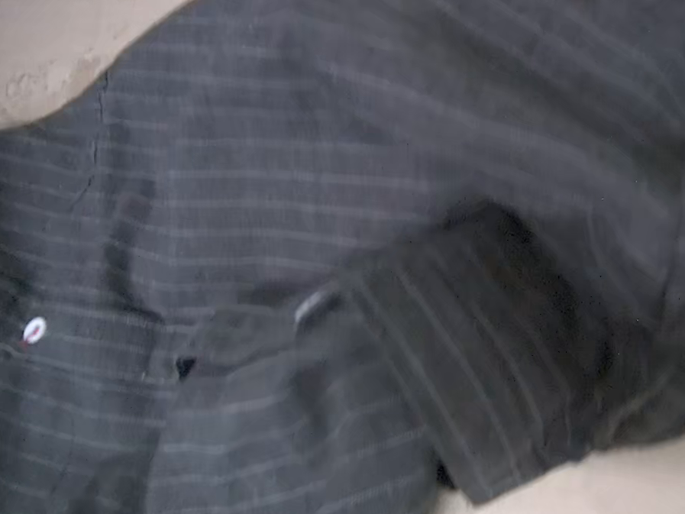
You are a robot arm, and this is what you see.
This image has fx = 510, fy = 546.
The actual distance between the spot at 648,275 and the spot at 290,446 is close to 12.3 cm.
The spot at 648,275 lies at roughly 11.5 cm from the camera.
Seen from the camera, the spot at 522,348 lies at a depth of 14.8 cm.
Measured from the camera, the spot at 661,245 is 11.0 cm away.
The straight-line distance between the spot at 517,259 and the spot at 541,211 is 2.5 cm.
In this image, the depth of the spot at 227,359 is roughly 20.1 cm.
